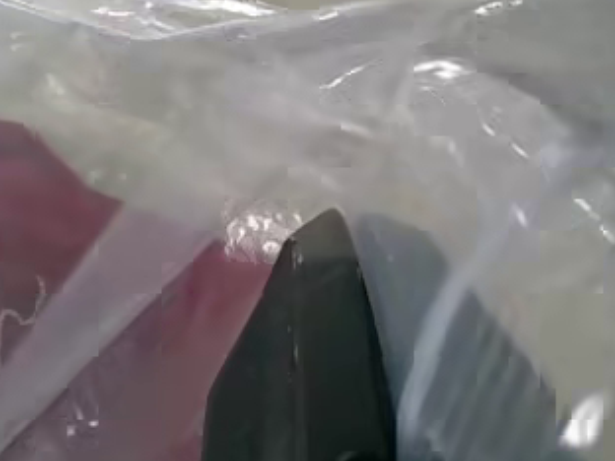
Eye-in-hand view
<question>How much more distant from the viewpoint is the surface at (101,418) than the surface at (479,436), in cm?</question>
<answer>~3.2 cm</answer>
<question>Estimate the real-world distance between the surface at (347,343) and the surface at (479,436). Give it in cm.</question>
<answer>~1.5 cm</answer>
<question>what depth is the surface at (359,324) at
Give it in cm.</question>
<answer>~7.6 cm</answer>
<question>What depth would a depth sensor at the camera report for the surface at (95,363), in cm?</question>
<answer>~11.0 cm</answer>
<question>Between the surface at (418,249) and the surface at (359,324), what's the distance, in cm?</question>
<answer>~1.5 cm</answer>
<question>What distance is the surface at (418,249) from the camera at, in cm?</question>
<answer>~8.7 cm</answer>
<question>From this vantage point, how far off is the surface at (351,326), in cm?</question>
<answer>~7.6 cm</answer>
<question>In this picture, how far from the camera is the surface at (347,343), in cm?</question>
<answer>~7.5 cm</answer>
